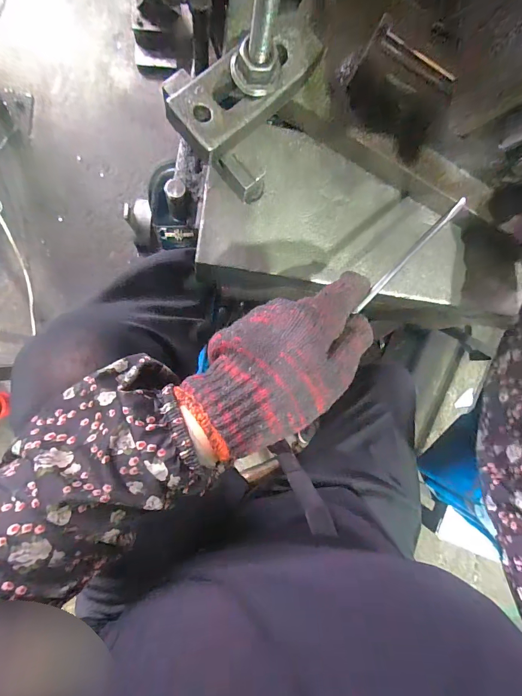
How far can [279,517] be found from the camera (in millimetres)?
374

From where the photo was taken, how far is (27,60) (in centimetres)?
101.1

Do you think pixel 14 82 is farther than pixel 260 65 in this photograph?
Yes

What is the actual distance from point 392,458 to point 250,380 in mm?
378

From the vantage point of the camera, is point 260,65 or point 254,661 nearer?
point 254,661

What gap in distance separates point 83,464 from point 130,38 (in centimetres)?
135.5

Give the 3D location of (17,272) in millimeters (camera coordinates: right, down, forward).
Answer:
(-716, -222, 1024)

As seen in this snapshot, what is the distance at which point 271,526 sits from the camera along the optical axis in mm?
362

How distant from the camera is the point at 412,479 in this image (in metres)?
0.511

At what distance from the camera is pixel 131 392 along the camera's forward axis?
0.669ft

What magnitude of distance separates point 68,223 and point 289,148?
3.114 ft

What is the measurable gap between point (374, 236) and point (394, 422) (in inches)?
11.91

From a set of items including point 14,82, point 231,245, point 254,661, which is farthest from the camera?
point 14,82

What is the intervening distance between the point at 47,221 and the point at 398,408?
1.086 meters

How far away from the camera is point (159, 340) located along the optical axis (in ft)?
1.034

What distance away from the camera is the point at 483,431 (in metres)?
0.322

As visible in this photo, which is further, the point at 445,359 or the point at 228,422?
the point at 445,359

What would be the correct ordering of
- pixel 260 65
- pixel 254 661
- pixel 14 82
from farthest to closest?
pixel 14 82
pixel 260 65
pixel 254 661

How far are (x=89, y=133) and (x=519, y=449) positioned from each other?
1265mm

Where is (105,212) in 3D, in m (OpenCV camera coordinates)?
(-0.469, -0.411, 1.052)

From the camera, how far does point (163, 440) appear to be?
0.197 m

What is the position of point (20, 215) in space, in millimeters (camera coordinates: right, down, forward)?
(-702, -388, 1018)

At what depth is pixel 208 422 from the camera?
199 mm
